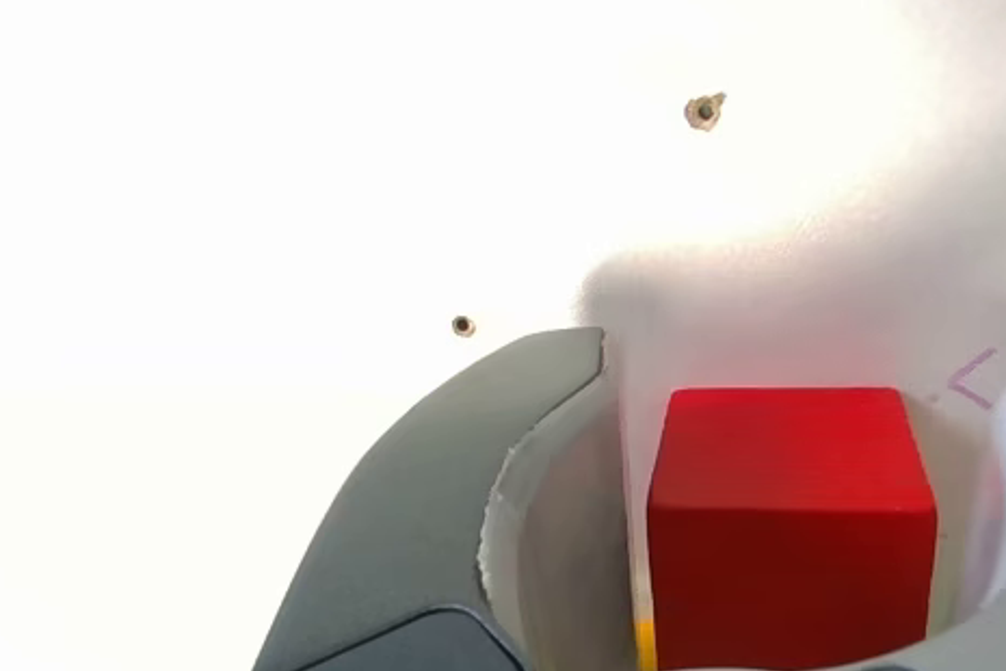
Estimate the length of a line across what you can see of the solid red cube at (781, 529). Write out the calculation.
Actual size ≈ 4.0 cm
Opposite edges: (647, 531), (935, 527)
Apparent size = √((935 - 647)² + (531 - 527)²) = 288 px
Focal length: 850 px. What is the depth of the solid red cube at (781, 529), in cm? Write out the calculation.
Depth = focal length × actual size / apparent size = 850 × 4.0 / 288 = 11.8 cm
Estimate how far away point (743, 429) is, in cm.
13.9
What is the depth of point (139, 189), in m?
0.155
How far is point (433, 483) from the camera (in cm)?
8.8
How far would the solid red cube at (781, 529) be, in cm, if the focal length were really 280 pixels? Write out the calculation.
Depth = focal length × actual size / apparent size = 280 × 4.0 / 288 = 3.9 cm
